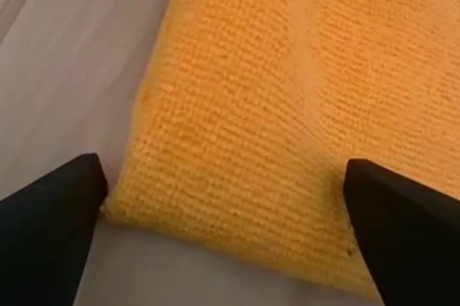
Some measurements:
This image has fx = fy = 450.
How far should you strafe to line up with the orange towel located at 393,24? 5.4 cm to the right.
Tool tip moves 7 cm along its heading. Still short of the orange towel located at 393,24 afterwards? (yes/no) No.
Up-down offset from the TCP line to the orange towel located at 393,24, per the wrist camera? 3.4 cm up.
